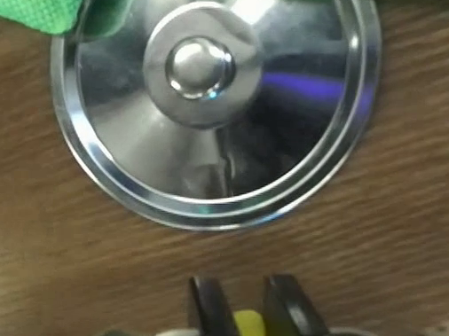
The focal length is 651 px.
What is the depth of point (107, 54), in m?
0.199
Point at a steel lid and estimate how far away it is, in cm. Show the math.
Location: (209, 156)
Endpoints: (52, 94), (372, 110)
Apparent size = √((372 - 52)² + (110 - 94)²) = 320 px
True size ≈ 9.6 cm
Distance from the camera = focal length · true size / apparent size = 651 · 9.6 / 320 = 19.5 cm
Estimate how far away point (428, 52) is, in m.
0.175
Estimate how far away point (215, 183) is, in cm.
19.9
